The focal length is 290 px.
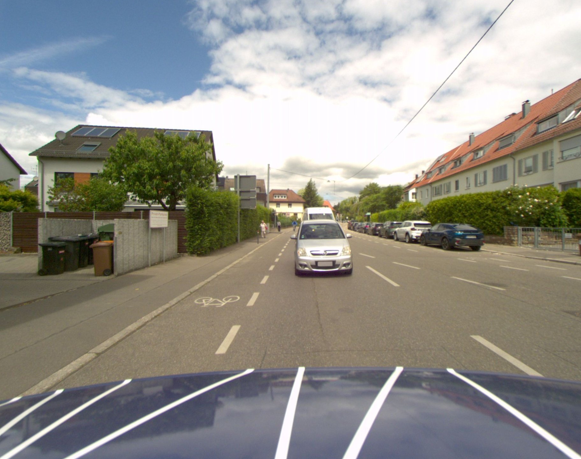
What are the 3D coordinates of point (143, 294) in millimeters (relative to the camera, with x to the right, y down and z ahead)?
(-3480, 1523, 7066)

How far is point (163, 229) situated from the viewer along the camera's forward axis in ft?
35.1

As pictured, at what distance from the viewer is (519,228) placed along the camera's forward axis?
1525 cm

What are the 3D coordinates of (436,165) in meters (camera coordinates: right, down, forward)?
(26.79, -11.75, 51.71)

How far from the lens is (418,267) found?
1011 centimetres

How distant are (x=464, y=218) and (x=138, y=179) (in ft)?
66.0

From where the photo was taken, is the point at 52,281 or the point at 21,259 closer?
the point at 52,281

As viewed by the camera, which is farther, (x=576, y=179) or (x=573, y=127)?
(x=573, y=127)

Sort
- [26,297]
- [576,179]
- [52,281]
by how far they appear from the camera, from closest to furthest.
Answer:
[26,297]
[52,281]
[576,179]

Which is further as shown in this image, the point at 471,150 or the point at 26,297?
the point at 471,150

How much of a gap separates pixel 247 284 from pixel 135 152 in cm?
897

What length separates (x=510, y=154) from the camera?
84.8ft

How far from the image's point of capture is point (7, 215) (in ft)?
44.0

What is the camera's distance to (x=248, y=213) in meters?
22.1

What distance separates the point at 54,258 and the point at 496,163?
1383 inches

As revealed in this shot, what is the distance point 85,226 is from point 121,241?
4533 mm

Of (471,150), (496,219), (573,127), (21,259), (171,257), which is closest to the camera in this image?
(171,257)

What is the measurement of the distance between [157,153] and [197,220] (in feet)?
10.8

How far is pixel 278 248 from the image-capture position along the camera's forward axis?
1796cm

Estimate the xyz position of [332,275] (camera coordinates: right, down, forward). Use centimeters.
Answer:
(129, 140, 879)

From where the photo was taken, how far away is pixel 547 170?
72.5ft

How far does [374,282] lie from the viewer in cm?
765

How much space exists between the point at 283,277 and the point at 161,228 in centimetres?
495
